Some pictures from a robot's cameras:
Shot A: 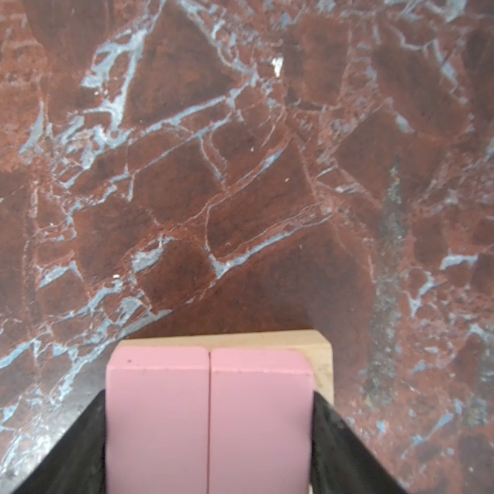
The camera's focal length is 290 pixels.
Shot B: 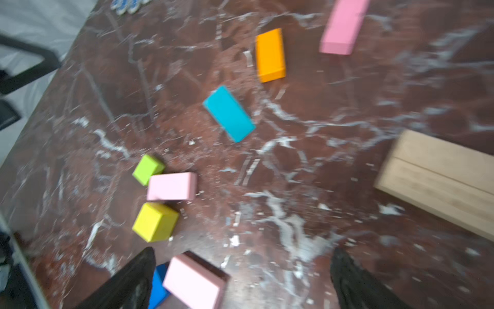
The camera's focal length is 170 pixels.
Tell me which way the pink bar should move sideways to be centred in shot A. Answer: Right.
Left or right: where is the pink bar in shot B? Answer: Right.
